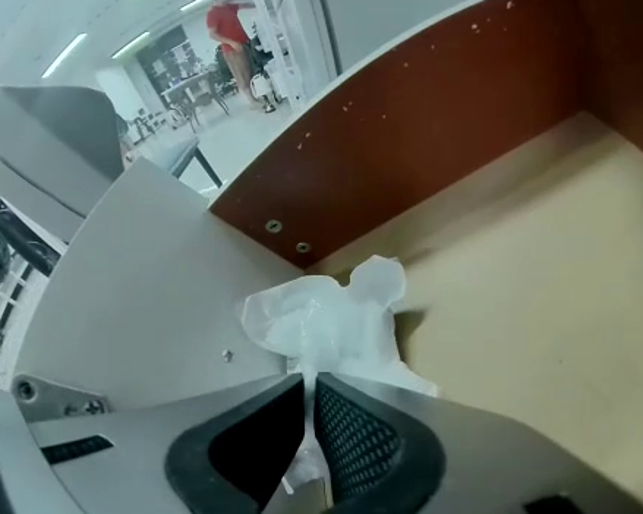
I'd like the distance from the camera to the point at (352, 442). 0.071 m from the camera.
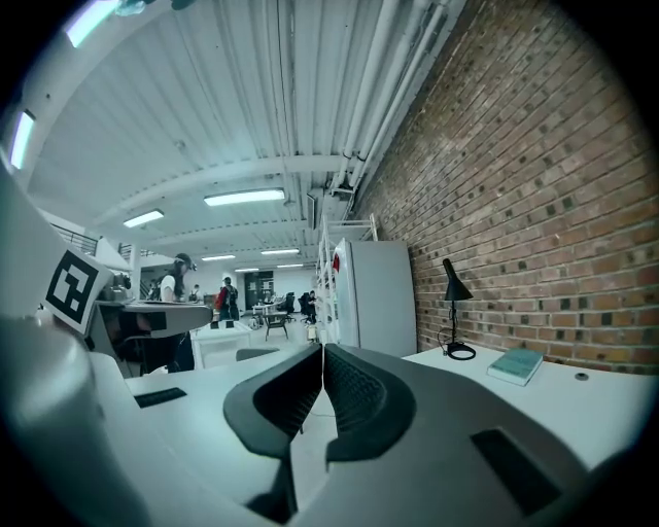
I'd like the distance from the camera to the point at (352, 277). 1.089 m from the camera.
